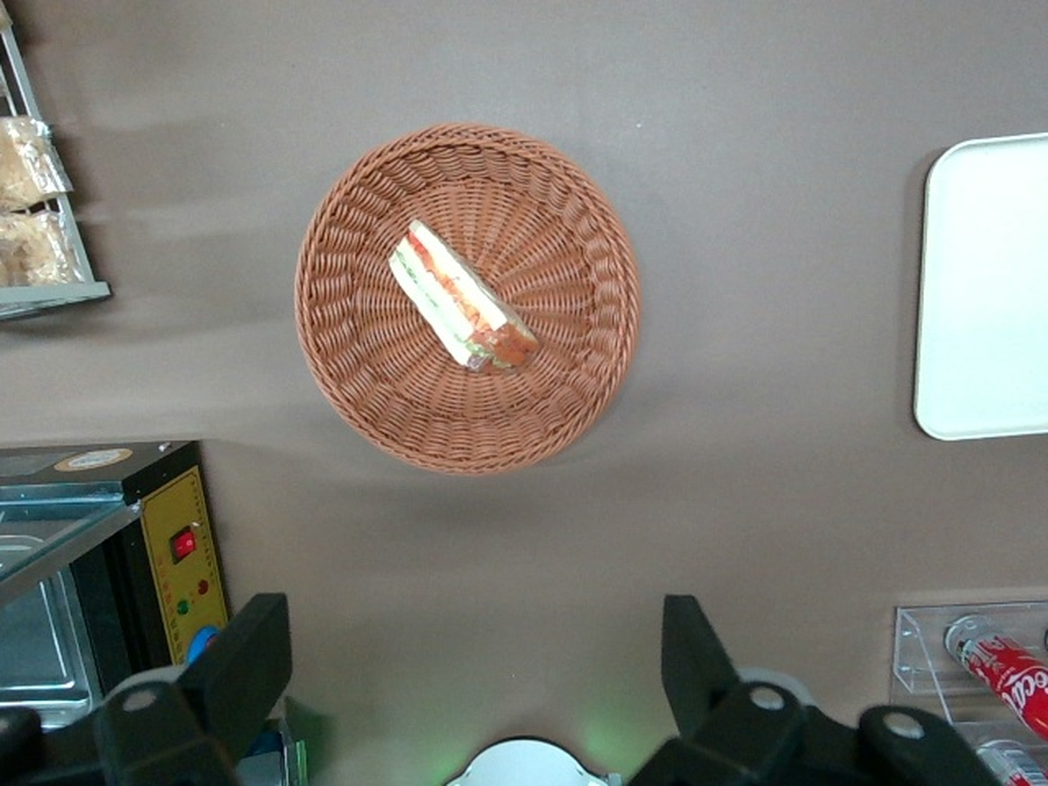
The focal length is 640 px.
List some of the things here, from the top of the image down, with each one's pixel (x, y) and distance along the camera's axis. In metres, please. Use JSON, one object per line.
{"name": "brown wicker basket", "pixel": [539, 231], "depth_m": 0.558}
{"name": "packaged bread", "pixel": [35, 249], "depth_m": 0.556}
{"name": "packaged bread", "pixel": [477, 328], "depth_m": 0.470}
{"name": "white tray", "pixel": [983, 357], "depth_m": 0.580}
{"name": "black yellow toaster oven", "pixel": [110, 562], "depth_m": 0.517}
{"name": "red soda can", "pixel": [991, 655], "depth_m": 0.596}
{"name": "clear acrylic rack", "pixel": [926, 677], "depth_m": 0.662}

